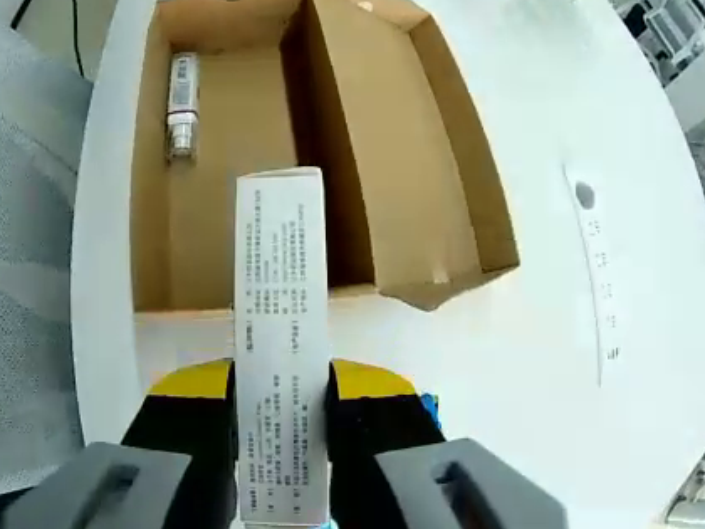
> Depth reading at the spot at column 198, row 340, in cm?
About 27.3 cm.
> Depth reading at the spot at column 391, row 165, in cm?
About 26.2 cm.
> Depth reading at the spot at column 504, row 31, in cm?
About 43.2 cm.
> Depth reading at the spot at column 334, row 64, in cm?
About 24.8 cm.
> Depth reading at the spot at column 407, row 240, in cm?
About 25.2 cm.
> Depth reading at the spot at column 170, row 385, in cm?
About 8.6 cm.
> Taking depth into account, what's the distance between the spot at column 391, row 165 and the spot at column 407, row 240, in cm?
About 5.9 cm.
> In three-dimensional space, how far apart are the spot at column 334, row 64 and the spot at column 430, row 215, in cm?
About 14.4 cm.
